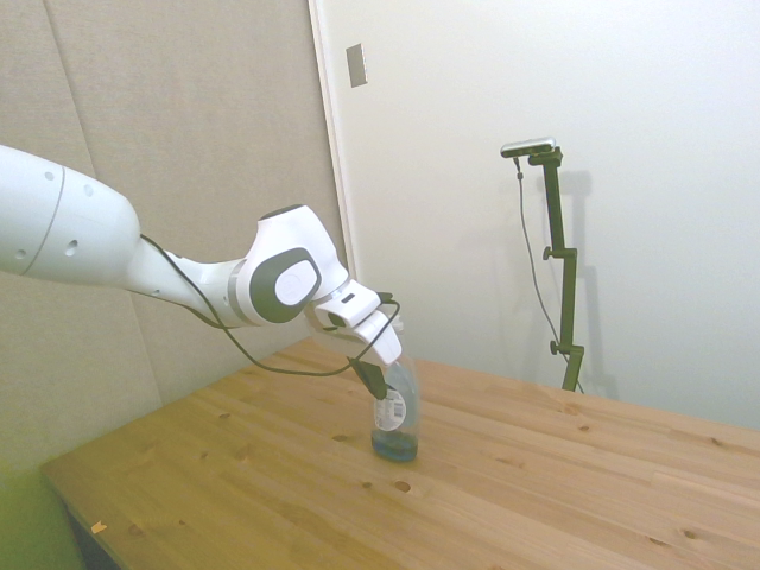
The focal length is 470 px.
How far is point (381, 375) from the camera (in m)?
0.758
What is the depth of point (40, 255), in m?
0.408
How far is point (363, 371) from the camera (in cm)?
75.0
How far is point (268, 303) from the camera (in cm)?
57.3
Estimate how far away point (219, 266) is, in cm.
64.6
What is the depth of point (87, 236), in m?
0.423
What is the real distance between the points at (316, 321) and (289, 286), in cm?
11.1
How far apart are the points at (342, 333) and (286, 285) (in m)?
0.156
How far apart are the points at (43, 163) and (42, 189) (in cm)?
3.2
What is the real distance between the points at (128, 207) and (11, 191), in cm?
10.0
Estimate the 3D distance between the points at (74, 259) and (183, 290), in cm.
19.5
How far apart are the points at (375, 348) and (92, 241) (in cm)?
36.1
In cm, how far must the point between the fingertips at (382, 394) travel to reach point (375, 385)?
3.9
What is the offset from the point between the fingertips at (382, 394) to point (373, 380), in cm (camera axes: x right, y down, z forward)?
-1.5, -3.1, -3.6
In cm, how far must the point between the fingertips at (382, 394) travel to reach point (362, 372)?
5.8
